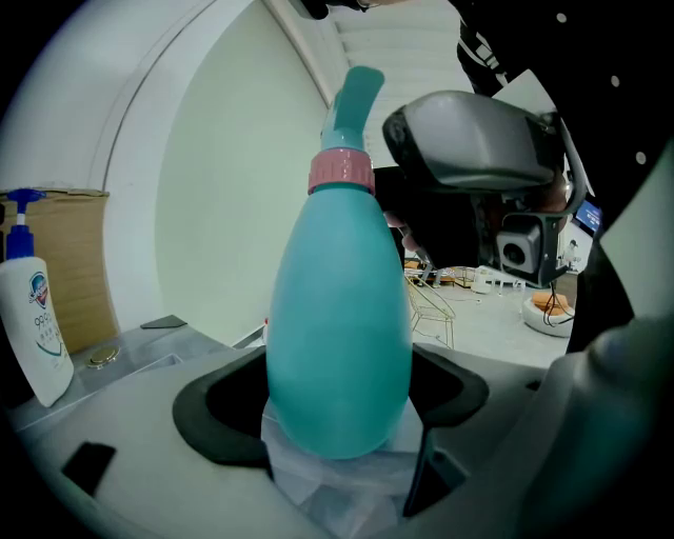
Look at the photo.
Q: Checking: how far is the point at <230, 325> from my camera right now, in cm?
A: 55 centimetres
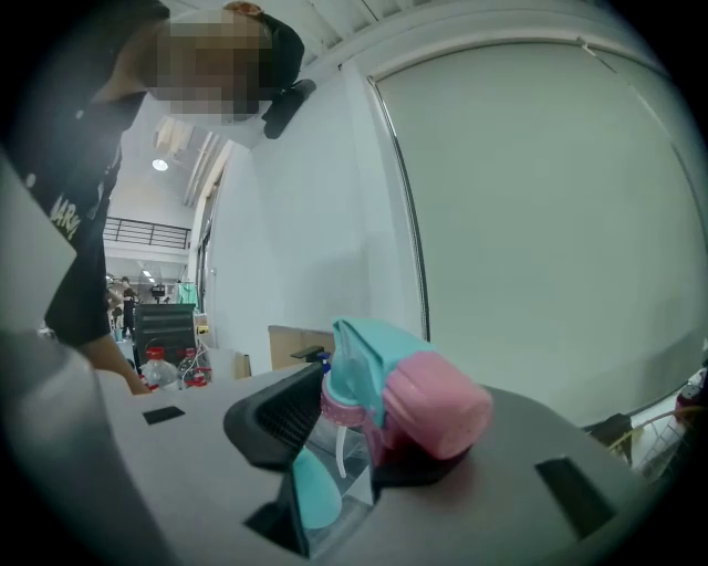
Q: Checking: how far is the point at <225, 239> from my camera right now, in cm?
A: 140 centimetres
